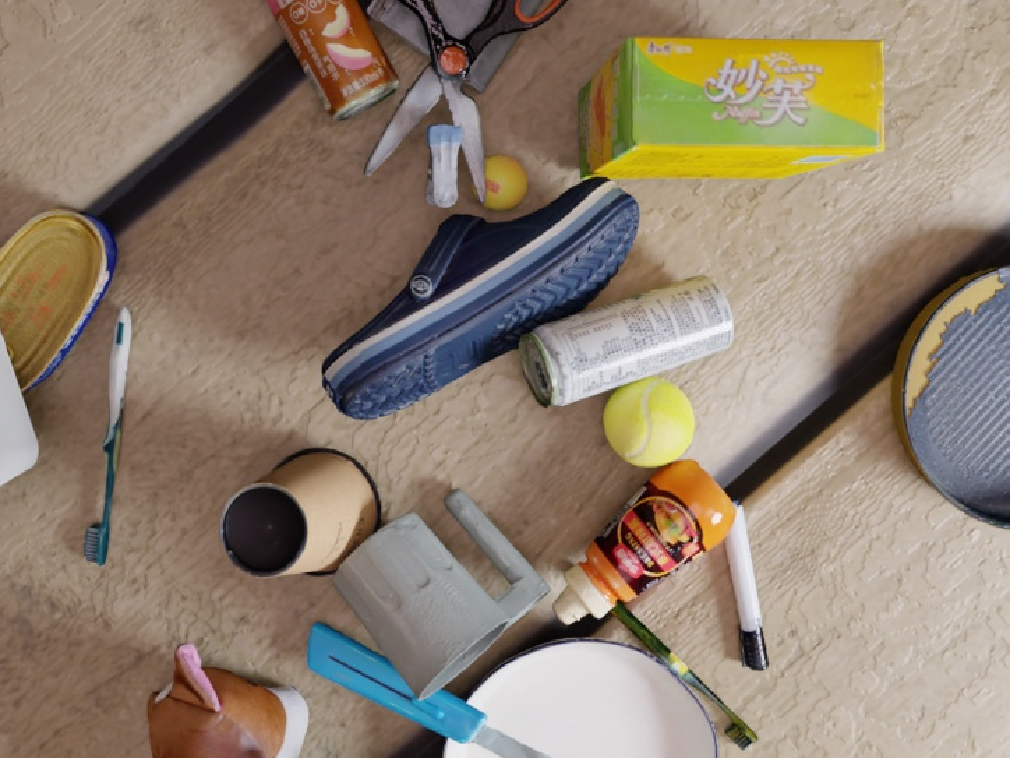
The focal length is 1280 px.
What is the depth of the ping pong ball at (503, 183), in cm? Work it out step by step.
Opposite edges: (505, 154), (505, 211)
Actual size parallel to the image plane ≈ 4.1 cm
Apparent size = 211 - 154 = 57 px
Depth = focal length * actual size / apparent size = 1280 * 4.1 / 57 = 92.1 cm
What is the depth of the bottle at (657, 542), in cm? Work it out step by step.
Opposite edges: (553, 607), (727, 494)
Actual size parallel to the image plane ≈ 15.0 cm
Apparent size = sqrt((727 - 553)^2 + (607 - 494)^2) = 207 px
Depth = focal length * actual size / apparent size = 1280 * 15.0 / 207 = 92.8 cm
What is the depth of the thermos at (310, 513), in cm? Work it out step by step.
Opposite edges: (221, 515), (381, 515)
Actual size parallel to the image plane ≈ 11.1 cm
Apparent size = 381 - 221 = 160 px
Depth = focal length * actual size / apparent size = 1280 * 11.1 / 160 = 88.8 cm
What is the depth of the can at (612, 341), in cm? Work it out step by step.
Opposite edges: (524, 375), (729, 307)
Actual size parallel to the image plane ≈ 15.4 cm
Apparent size = sqrt((729 - 524)^2 + (375 - 307)^2) = 216 px
Depth = focal length * actual size / apparent size = 1280 * 15.4 / 216 = 91.3 cm
